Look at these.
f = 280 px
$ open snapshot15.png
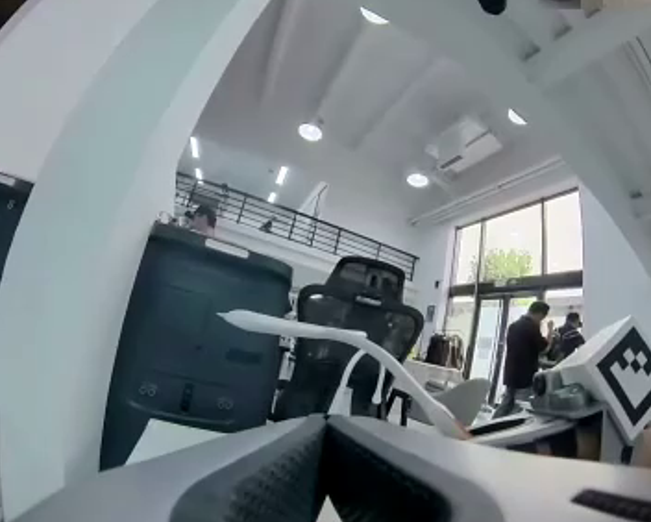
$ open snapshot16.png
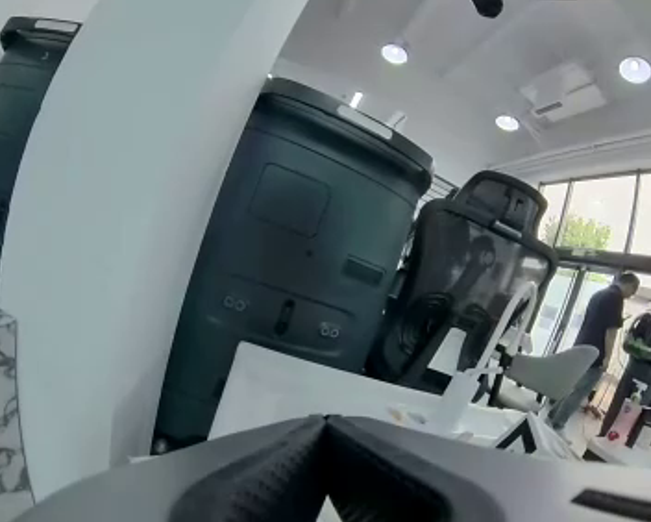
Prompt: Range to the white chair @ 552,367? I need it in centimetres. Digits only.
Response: 91

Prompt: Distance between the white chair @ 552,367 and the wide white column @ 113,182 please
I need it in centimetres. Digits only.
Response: 143

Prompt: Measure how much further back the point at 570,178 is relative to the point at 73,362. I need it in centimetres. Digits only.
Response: 459

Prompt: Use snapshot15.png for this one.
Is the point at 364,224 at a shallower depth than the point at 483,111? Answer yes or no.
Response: No.

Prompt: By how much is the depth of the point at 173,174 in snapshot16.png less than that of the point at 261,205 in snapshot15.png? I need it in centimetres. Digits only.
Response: 585

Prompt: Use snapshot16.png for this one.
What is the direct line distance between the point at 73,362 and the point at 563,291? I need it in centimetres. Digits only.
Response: 661

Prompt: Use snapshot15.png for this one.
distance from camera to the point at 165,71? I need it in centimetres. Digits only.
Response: 53

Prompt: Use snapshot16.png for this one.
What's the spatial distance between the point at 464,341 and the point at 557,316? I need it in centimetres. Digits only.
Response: 551

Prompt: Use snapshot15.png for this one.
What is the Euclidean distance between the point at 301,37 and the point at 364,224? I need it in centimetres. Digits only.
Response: 417

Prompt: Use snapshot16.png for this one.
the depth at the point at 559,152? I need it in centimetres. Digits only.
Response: 461

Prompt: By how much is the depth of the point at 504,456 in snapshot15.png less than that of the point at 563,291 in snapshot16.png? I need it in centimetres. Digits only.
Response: 449

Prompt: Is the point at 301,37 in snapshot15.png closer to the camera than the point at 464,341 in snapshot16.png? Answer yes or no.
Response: No.

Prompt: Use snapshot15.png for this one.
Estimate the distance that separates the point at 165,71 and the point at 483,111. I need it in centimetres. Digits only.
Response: 552

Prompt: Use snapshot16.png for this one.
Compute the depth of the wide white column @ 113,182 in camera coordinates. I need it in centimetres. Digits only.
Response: 26

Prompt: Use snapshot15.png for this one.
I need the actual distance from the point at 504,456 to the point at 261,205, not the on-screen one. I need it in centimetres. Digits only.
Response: 638

